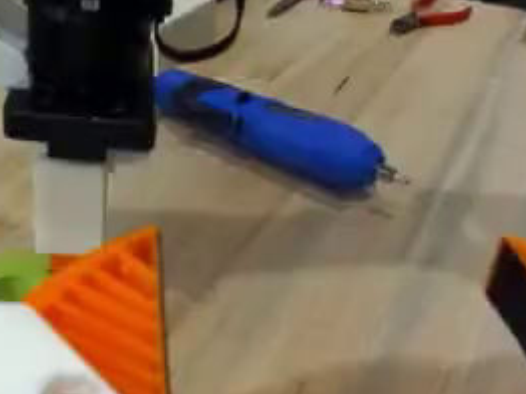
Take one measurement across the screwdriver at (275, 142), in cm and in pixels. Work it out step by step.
Actual span ≈ 4.4 cm
Opposite edges: (267, 162), (291, 107)
Span in the image = √((291 − 267)² + (162 − 107)²) = 60 px
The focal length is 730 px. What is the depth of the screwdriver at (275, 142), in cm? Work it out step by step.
Distance from the camera = focal length × actual span ÷ span in the image = 730 × 4.4 ÷ 60 = 53.5 cm
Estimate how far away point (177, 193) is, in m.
0.521
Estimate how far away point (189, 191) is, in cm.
52.4
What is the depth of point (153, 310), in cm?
17.2
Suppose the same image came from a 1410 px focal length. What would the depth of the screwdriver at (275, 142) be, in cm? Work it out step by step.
Distance from the camera = focal length × actual span ÷ span in the image = 1410 × 4.4 ÷ 60 = 103.4 cm
